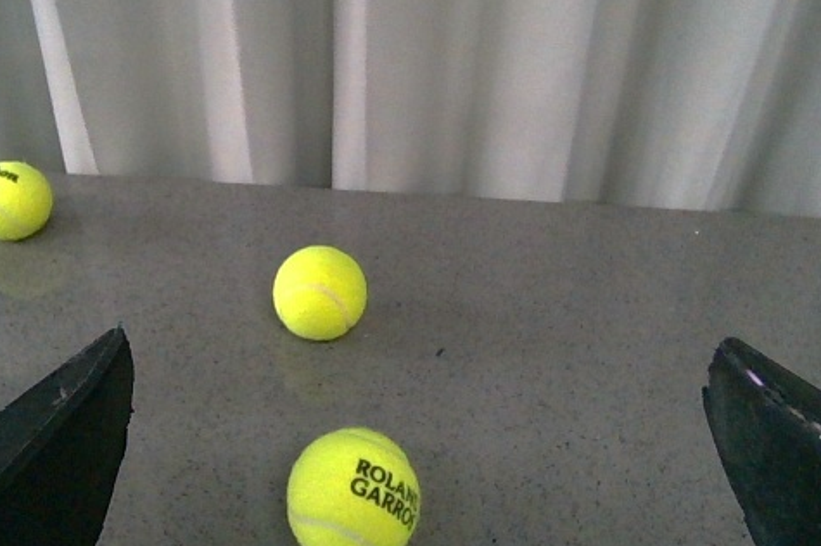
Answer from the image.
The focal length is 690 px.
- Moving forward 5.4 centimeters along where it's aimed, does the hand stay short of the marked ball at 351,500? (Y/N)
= Y
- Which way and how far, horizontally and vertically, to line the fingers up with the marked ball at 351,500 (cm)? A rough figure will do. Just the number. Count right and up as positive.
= (-1, -22)
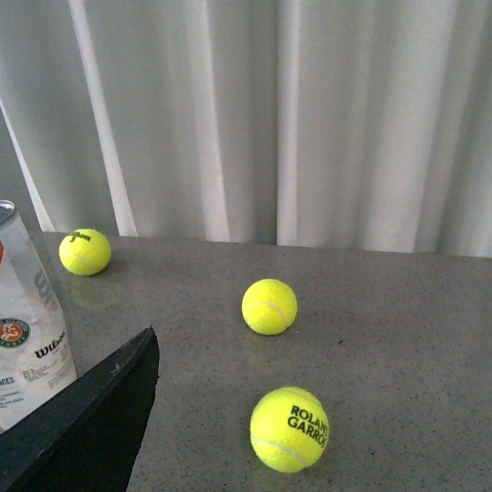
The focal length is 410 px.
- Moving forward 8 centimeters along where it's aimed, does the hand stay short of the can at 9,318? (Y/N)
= Y
